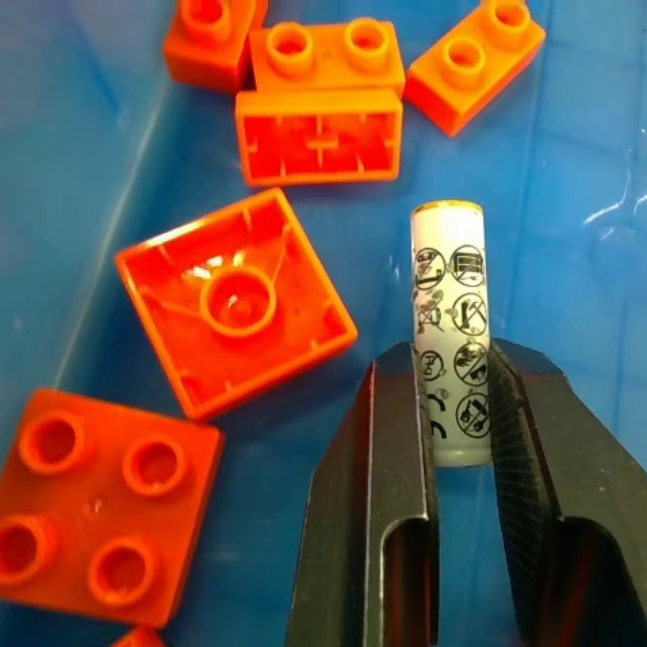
1. Length of the silvery battery, in millimeters? Tell me briefly.
About 51 millimetres, I think.
2. What's the silvery battery's width, in millimeters? Tell me briefly.
About 14 millimetres across.
